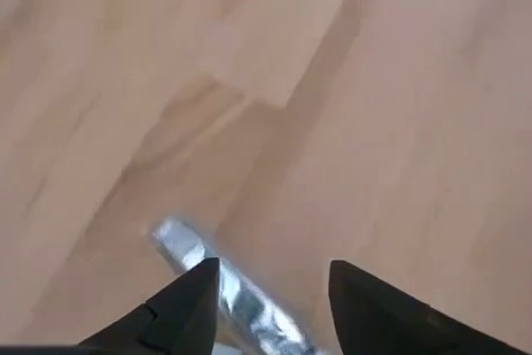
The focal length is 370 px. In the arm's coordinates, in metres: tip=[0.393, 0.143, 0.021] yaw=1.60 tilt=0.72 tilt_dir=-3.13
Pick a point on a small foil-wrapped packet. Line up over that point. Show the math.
Small foil-wrapped packet: at (239, 305)
Where the gripper would land: (273, 289)
Offset right in the picture ~ -0.013 m
Offset up in the picture ~ -0.007 m
Picture right, in the arm's axes = (cos(yaw), sin(yaw)) = (cos(1.60), sin(1.60)) = (-0.029, 1.000)
Picture up, in the arm's axes = (-sin(yaw), cos(yaw)) = (-1.000, -0.029)
Move = offset right * picture right + offset up * picture up = -0.013 * (-0.029, 1.000) + (-0.007) * (-1.000, -0.029) = (0.007, -0.013) m
New position = tip + move = (0.393, 0.143) + (0.007, -0.013) = (0.400, 0.130) m
Length of the move = sqrt(0.007**2 + (-0.013)**2) = 0.015 m
Already lined up (within 0.02 m)? 0.015 < 0.02, so yes
